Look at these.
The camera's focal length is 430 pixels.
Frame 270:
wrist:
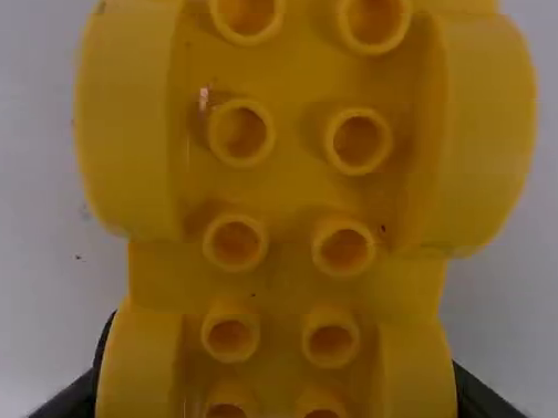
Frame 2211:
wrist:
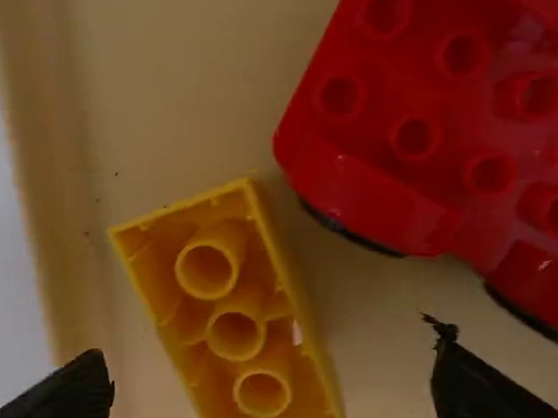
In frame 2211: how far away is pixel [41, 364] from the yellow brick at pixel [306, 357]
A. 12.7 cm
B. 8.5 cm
B. 8.5 cm
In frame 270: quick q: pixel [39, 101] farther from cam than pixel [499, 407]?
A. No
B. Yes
B. Yes
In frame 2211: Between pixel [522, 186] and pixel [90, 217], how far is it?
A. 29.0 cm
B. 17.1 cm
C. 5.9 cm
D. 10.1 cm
D. 10.1 cm
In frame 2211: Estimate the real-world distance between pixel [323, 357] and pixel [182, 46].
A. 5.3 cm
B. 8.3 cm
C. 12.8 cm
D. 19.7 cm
B. 8.3 cm
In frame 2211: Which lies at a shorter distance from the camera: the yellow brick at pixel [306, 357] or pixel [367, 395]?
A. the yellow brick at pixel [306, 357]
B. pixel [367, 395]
A. the yellow brick at pixel [306, 357]
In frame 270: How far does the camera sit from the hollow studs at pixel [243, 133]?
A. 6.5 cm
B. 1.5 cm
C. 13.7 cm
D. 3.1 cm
A. 6.5 cm
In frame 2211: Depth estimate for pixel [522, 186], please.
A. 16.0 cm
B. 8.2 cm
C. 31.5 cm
B. 8.2 cm
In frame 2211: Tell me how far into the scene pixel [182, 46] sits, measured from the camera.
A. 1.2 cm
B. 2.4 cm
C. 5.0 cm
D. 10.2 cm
D. 10.2 cm
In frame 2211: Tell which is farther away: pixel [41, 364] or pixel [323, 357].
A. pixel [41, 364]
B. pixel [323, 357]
A. pixel [41, 364]
